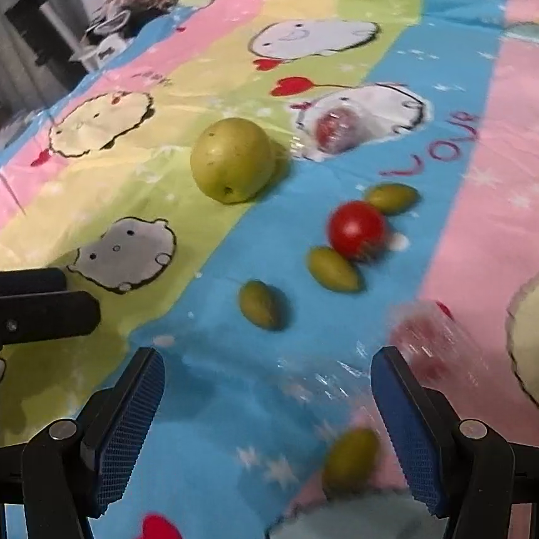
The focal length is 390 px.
The image puts the red tomato located at (357, 228) at a depth of 193mm.
The image puts the small green fruit located at (350, 453) at a depth of 130mm.
The image puts the striped bedsheet located at (434, 161) at a depth of 241mm.
The small green fruit located at (350, 453) lies at a distance from the striped bedsheet located at (434, 161) of about 195mm.
The true width of the red tomato located at (357, 228) is 32mm.
